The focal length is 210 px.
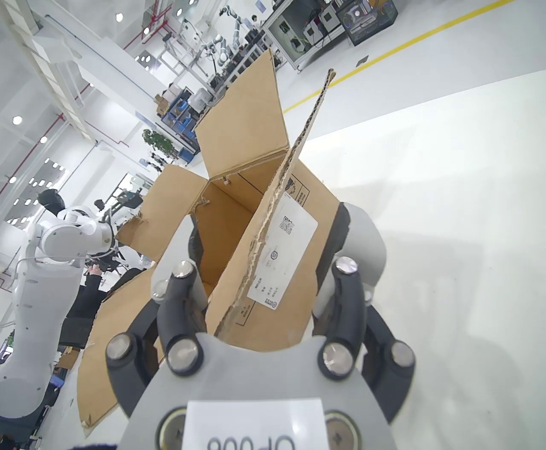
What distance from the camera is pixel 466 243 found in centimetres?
19.9

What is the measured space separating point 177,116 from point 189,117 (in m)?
0.411

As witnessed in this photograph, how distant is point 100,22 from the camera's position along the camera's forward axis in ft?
15.589

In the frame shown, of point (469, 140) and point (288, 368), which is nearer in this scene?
point (288, 368)

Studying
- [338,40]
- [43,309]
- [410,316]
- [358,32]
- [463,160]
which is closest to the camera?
[410,316]

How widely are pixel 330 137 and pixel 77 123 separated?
30.083 feet

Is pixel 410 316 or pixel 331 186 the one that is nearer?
pixel 410 316

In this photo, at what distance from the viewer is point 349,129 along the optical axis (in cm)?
45.7

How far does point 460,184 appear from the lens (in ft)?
0.760

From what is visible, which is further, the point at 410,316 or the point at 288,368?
the point at 410,316

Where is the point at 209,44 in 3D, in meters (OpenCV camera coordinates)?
(-1.270, -4.078, 4.625)

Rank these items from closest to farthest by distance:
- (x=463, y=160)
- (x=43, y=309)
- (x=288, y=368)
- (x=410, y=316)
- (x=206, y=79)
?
(x=288, y=368) < (x=410, y=316) < (x=463, y=160) < (x=43, y=309) < (x=206, y=79)

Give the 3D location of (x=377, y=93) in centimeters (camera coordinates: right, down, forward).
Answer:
(87.7, -96.5, 151.9)

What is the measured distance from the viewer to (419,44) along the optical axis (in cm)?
142.6

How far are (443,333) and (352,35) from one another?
10.331 ft

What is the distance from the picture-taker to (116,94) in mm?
5826

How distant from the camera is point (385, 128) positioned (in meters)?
0.375

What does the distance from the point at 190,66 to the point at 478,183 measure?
280.65 inches

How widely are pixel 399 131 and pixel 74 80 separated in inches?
358.45

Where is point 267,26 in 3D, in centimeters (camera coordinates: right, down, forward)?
(6.1, -293.6, 299.1)

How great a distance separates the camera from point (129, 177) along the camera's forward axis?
7.199m

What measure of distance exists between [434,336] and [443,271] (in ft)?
0.220

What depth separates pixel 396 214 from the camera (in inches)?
10.88
